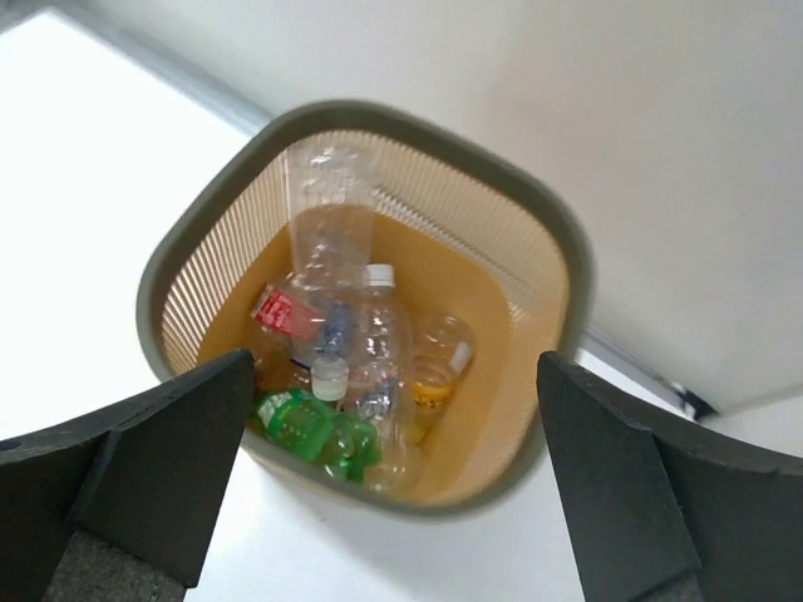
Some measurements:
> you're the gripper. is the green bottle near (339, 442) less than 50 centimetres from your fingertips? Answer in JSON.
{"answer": true}
